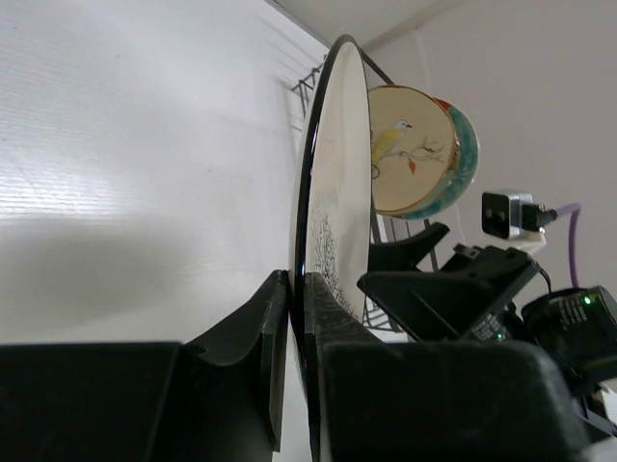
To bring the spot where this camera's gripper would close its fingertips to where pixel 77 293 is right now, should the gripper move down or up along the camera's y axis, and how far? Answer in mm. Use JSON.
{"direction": "down", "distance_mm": 24}

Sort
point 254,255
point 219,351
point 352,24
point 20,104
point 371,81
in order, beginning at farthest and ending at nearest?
1. point 371,81
2. point 352,24
3. point 254,255
4. point 20,104
5. point 219,351

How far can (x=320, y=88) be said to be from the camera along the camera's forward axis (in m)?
0.150

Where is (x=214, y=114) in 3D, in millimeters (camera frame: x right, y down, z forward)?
(-108, -137, 419)

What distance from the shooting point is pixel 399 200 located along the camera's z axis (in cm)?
57.0

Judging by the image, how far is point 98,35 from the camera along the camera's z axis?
1.042 ft

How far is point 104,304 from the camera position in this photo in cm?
27.9

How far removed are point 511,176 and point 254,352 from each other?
0.773 metres

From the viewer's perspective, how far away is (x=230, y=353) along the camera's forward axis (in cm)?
7.0

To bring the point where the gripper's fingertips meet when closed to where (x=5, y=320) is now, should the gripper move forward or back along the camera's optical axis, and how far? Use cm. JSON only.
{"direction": "forward", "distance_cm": 7.7}

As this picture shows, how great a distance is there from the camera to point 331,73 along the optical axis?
0.153 m

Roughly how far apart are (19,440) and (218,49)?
492 millimetres

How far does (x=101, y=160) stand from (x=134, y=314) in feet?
0.411

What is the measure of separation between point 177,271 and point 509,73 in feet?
2.318

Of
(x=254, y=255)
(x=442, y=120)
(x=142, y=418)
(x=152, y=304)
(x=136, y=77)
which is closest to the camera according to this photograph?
(x=142, y=418)

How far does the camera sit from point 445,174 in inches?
22.00

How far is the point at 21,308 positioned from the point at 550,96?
81.1 centimetres

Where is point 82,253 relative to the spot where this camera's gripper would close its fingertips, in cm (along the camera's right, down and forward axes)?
(-16.1, -0.4, 12.3)

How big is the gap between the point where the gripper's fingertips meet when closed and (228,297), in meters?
0.253

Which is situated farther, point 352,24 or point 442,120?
point 352,24

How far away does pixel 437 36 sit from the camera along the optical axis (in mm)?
779

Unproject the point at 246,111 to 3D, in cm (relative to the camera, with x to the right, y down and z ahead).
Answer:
(-8.1, -15.7, 47.2)

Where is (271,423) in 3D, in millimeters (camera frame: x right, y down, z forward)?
(-8, 39, 78)

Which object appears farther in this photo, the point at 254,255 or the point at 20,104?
the point at 254,255

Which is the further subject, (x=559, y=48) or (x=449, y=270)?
(x=559, y=48)

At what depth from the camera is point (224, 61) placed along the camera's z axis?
0.454 m

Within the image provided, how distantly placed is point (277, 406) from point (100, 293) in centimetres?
23.8
